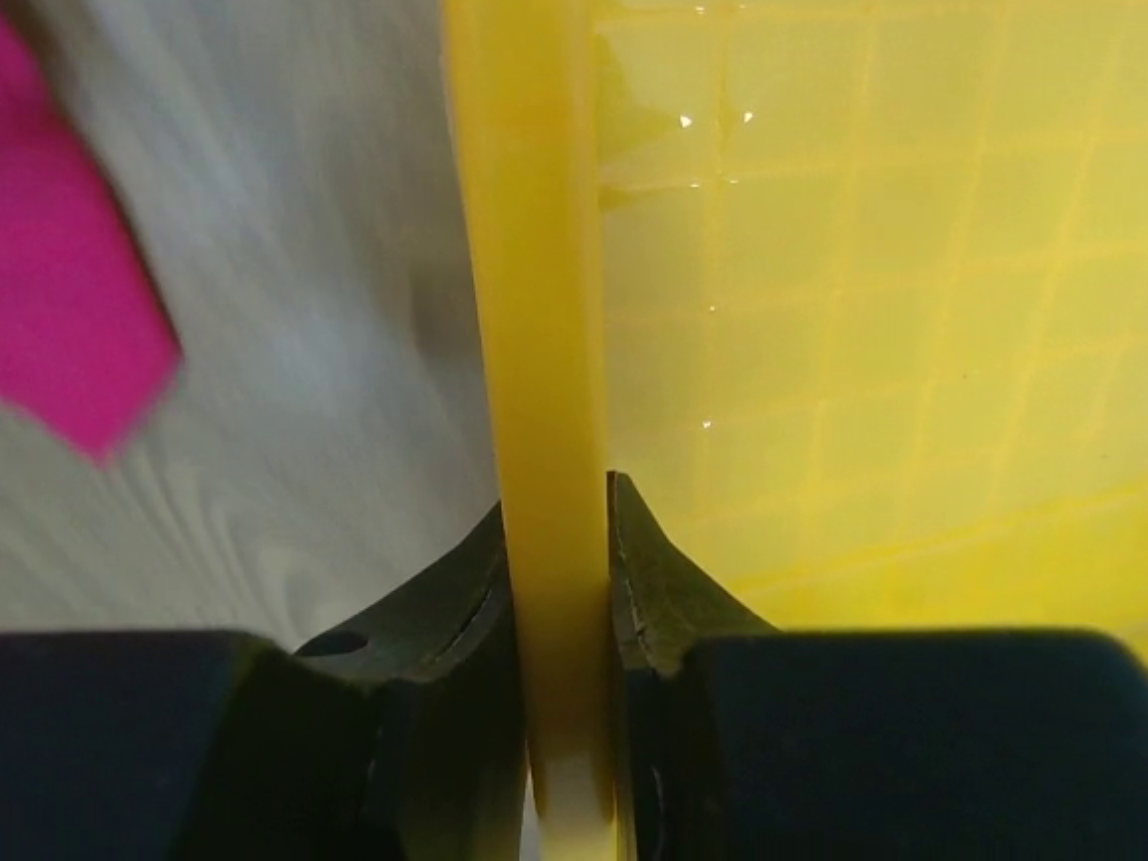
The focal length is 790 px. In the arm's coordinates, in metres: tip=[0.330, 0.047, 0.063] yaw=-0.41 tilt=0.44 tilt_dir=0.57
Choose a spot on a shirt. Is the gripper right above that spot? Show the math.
Shirt: pixel (50, 283)
Where the gripper would land: (537, 399)
Offset right in the image ~ -0.086 m
Offset up in the image ~ 0.040 m
Image right, in the arm's axes = (cos(yaw), sin(yaw)) = (cos(-0.41), sin(-0.41)) = (0.917, -0.399)
Image up, in the arm's axes = (-sin(yaw), cos(yaw)) = (0.399, 0.917)
Move = offset right * image right + offset up * image up = -0.086 * (0.917, -0.399) + 0.040 * (0.399, 0.917) = (-0.063, 0.071) m
Target = tip + move = (0.330, 0.047) + (-0.063, 0.071) = (0.267, 0.118) m
Distance to move = sqrt((-0.063)**2 + 0.071**2) = 0.095 m
Lined up (within 0.02 m)? 0.095 >= 0.02, so no
